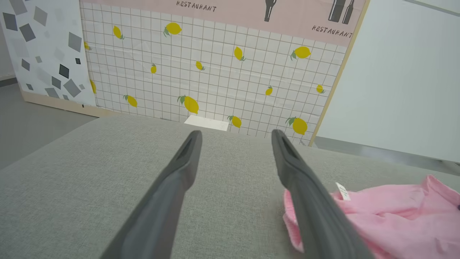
**Question:** If one sentence says the pink banner is not left of centre and another says the pink banner is not right of centre, which sentence is wrong, the second or the first?
**Answer:** the second

**Question:** Which direction, left or right, would a camera pan that heads toward the pink banner?
**Answer:** right

